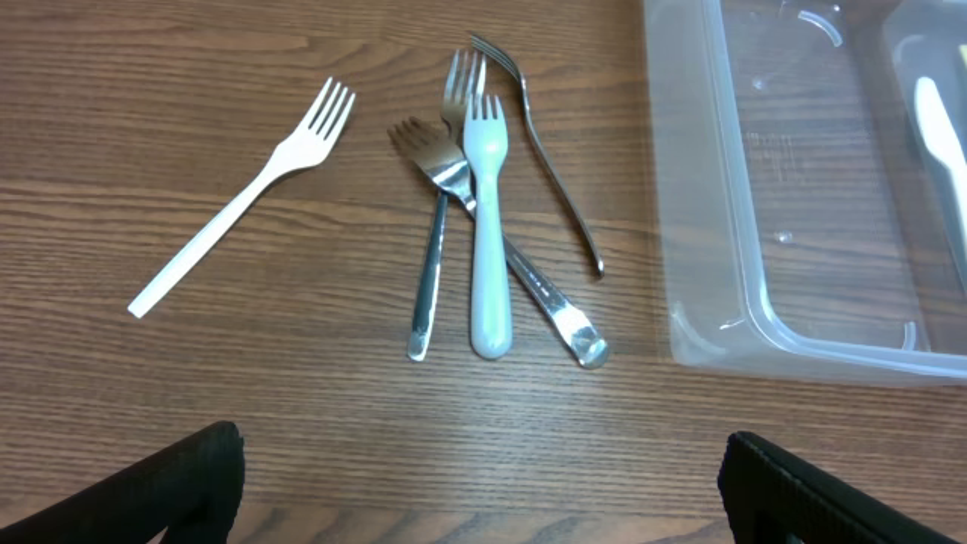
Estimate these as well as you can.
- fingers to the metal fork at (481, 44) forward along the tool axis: 297 mm.
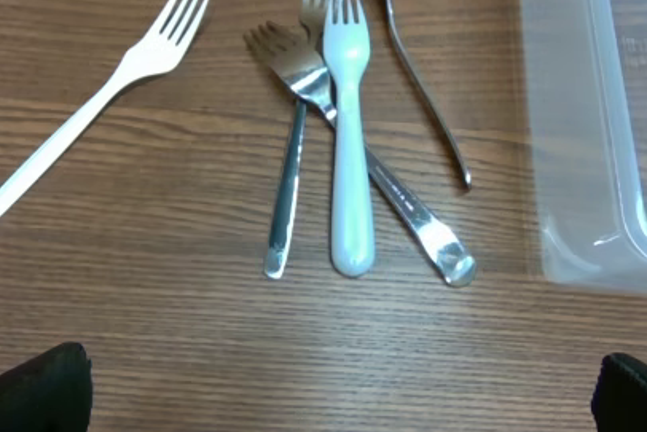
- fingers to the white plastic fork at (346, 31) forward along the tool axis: 223 mm.
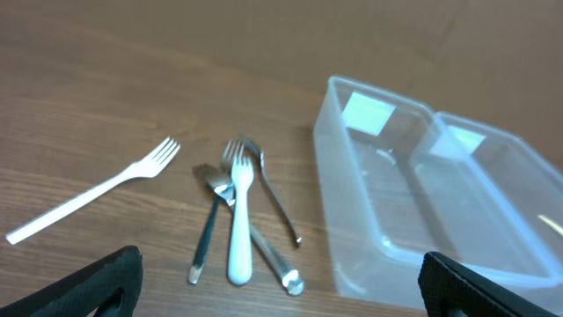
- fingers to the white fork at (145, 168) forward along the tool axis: 212 mm.
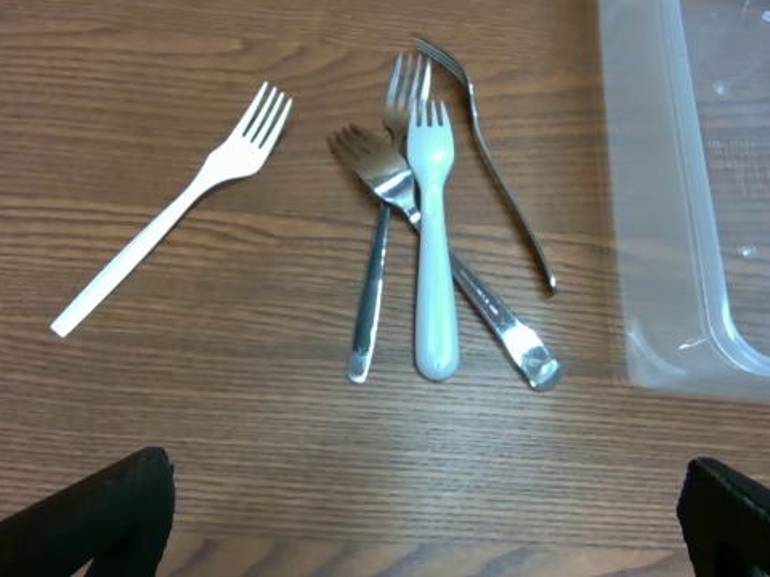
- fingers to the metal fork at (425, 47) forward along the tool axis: 298 mm.
